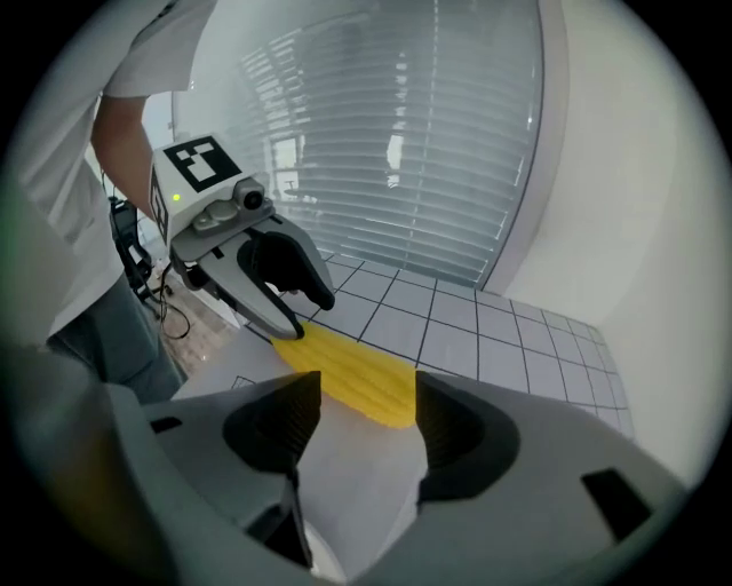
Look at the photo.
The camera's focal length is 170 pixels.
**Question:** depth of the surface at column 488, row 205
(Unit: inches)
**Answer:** 8.4 inches.

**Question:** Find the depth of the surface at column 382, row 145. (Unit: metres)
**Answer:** 0.226 metres.

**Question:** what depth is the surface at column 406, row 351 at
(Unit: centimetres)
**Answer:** 17.3 centimetres.

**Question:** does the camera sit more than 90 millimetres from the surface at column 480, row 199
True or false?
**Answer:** True.

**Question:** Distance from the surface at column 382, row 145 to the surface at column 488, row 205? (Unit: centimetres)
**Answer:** 18.9 centimetres.

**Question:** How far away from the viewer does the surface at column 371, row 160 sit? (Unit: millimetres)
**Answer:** 247 millimetres.

